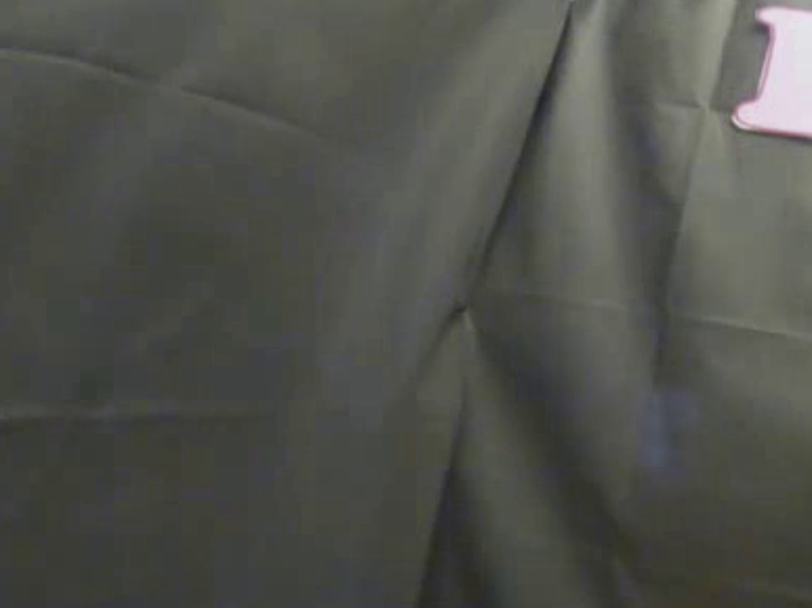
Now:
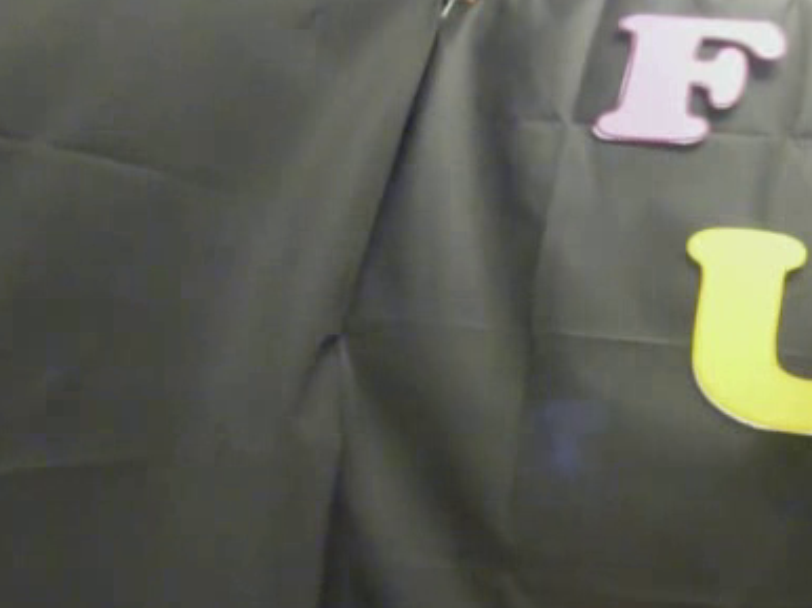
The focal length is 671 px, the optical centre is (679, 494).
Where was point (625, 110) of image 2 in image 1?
[764, 101]
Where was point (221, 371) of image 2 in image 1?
[344, 333]
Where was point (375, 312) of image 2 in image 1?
[503, 286]
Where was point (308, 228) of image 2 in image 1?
[440, 195]
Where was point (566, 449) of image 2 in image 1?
[693, 437]
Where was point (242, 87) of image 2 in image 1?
[377, 48]
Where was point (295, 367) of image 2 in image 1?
[419, 335]
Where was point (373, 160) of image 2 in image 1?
[506, 134]
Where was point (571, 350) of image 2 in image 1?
[704, 337]
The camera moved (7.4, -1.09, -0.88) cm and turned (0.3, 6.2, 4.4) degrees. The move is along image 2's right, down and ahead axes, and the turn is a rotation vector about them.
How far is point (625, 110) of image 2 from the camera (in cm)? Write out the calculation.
Same point in image 1: (764, 101)
Lens distortion: too large to triangulate
Depth ≈ 96.5 cm
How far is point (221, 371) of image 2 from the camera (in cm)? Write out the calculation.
Same point in image 1: (344, 333)
Lens distortion: too large to triangulate
Depth ≈ 71.2 cm
